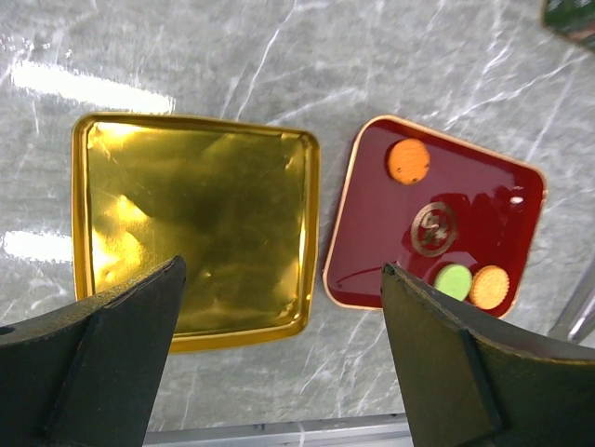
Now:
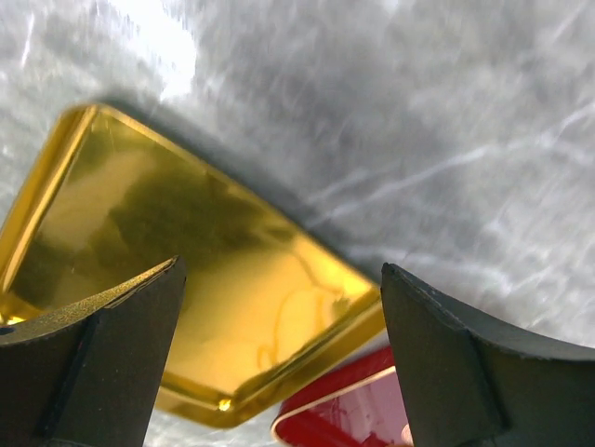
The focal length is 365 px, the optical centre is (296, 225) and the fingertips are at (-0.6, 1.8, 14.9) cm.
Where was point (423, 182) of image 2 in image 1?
[266, 63]
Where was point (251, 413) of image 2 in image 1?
[308, 300]
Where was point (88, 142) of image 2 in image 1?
[92, 155]
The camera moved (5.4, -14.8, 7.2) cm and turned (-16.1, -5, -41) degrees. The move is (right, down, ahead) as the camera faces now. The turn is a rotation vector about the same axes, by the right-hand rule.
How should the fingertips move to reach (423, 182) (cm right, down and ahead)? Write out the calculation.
In image 1: (266, 63)
Lens distortion: small
With the camera's turn undone = (266, 63) rotated by (16.1, 5, 41) degrees = (469, -37)
Parallax in y = -37 - 182 = -219 px
Pixels from centre = -37 - 225 = -262 px
Depth = (focal length * move down - pixels from centre * move ahead) / parallax = (365 * (-14.8) - (-262) * 7.2) / (-219) = (-5402 - (-1886.4)) / (-219) = -3515.6 / (-219) = 16.1 cm
Right of the camera = (x - centre x) * depth / focal length = (423 - 296) * 16.1 / 365 = 5.6 cm
Down from the camera = (y - centre y) * depth / focal length = (182 - 225) * 16.1 / 365 = -1.9 cm
Offset = (right, down, depth) - fingertips = (5.6, -1.9, 16.1) - (-0.6, 1.8, 14.9) = (6.2, -3.7, 1.2) cm
Would the fingertips close on that exact spot? no
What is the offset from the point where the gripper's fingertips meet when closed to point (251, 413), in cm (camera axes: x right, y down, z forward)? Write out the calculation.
In image 1: (308, 300)
Lens distortion: small
With the camera's turn undone = (308, 300) rotated by (16.1, 5, 41) degrees = (321, 205)
Parallax in y = 205 - 413 = -208 px
Pixels from centre = 205 - 225 = -20 px
Depth = (focal length * move down - pixels from centre * move ahead) / parallax = (365 * (-14.8) - (-20) * 7.2) / (-208) = (-5402 - (-144)) / (-208) = -5258 / (-208) = 25.3 cm
Right of the camera = (x - centre x) * depth / focal length = (251 - 296) * 25.3 / 365 = -3.1 cm
Down from the camera = (y - centre y) * depth / focal length = (413 - 225) * 25.3 / 365 = 13.0 cm
Offset = (right, down, depth) - fingertips = (-3.1, 13.0, 25.3) - (-0.6, 1.8, 14.9) = (-2.5, 11.2, 10.4) cm
Would the fingertips close on that exact spot? no
